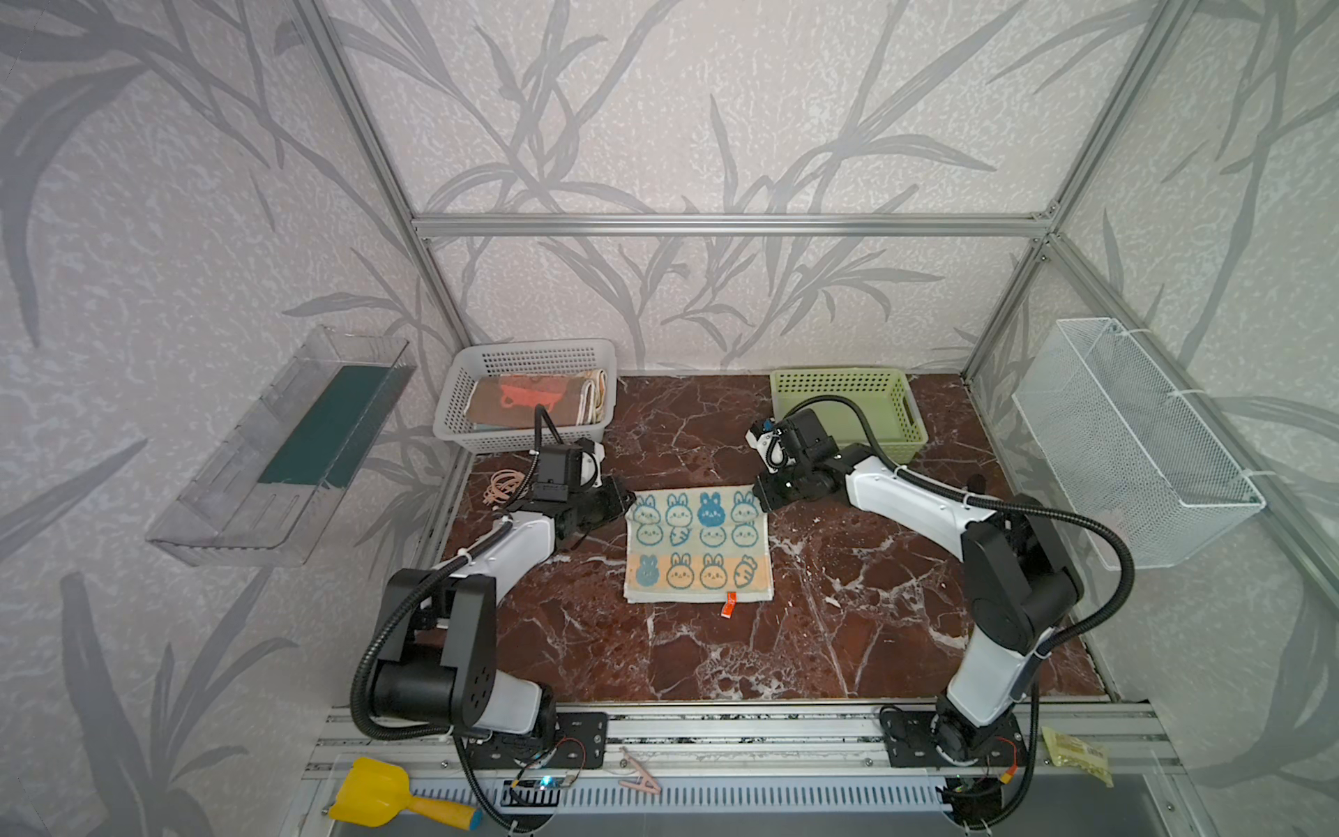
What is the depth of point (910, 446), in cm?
104.2
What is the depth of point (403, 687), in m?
0.438
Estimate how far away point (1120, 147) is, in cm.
84.3
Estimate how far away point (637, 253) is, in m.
1.042
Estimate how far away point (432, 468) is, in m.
1.091
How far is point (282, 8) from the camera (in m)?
0.698
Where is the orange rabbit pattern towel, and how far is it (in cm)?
(593, 402), 110.3 cm
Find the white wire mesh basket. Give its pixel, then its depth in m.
(1168, 493), 0.614 m
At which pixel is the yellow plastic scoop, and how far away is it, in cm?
(375, 791), 71.9 cm
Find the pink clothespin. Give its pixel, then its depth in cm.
(647, 784), 71.5 cm
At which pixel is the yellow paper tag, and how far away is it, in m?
(1061, 749), 0.741 m
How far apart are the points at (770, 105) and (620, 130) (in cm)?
25.2
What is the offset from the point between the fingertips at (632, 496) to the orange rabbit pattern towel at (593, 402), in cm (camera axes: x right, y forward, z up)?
-10.7, 17.3, 17.7
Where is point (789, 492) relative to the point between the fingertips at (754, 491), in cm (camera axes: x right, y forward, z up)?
4.3, -12.4, 1.5
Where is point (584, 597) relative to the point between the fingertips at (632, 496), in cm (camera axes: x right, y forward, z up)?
-7.9, -2.8, -17.3
